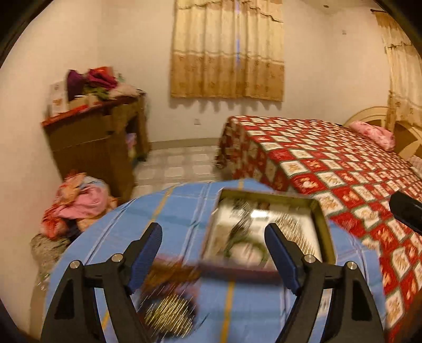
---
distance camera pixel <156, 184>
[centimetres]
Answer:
143.9 centimeters
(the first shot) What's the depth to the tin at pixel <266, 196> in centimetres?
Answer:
29.9 centimeters
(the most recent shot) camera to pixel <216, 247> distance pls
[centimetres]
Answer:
24.9 centimeters
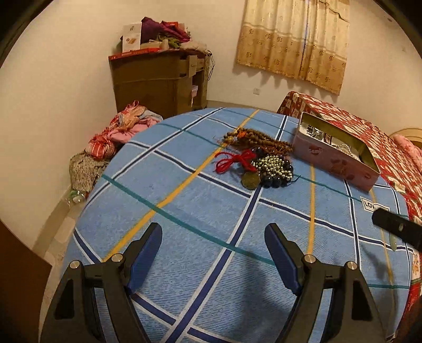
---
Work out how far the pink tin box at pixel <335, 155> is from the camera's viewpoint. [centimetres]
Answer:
22.4 centimeters
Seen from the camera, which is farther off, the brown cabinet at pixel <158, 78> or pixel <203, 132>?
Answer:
the brown cabinet at pixel <158, 78>
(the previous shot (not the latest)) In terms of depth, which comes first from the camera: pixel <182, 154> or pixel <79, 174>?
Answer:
pixel <79, 174>
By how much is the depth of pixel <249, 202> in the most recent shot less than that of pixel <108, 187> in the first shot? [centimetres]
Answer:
83.8 centimeters
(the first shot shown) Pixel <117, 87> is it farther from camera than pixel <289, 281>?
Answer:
yes
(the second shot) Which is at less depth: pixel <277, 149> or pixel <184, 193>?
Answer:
pixel <184, 193>
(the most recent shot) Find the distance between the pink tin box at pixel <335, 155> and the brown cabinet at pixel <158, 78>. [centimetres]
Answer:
113.9 centimeters
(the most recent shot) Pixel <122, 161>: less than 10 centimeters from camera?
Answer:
no
